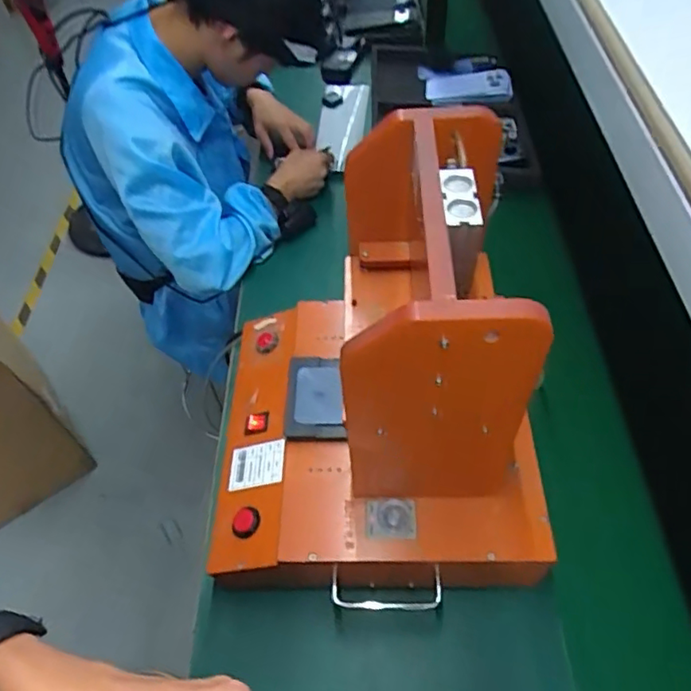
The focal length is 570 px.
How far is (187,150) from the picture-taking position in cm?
87.7

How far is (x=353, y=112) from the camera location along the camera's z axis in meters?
1.20

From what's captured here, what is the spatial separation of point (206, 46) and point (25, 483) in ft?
3.21

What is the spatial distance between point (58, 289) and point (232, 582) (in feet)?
5.75

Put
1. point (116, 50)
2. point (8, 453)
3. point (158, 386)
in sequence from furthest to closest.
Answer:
point (158, 386) → point (8, 453) → point (116, 50)

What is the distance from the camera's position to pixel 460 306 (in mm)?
357

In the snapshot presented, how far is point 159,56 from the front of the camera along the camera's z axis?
32.68 inches

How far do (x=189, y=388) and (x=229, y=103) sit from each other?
884mm

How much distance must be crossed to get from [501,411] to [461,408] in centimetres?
3.2

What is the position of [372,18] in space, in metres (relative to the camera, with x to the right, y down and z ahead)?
(0.060, -0.732, 1.282)

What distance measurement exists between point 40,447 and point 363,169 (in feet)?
3.56

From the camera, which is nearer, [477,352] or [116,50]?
[477,352]

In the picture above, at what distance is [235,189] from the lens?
2.963ft

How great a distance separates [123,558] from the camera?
1458mm

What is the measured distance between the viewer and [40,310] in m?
1.99

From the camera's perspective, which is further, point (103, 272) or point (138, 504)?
point (103, 272)

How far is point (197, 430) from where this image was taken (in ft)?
5.32

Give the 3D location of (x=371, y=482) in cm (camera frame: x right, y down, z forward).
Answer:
(2.6, 13.5, 56.7)

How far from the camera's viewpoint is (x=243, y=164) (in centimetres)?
109.1

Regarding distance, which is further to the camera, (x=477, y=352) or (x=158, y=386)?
(x=158, y=386)

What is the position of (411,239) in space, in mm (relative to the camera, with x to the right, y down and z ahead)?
(67, -109, 586)

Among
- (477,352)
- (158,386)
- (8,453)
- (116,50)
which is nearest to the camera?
(477,352)

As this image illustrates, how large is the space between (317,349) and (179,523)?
0.99 m
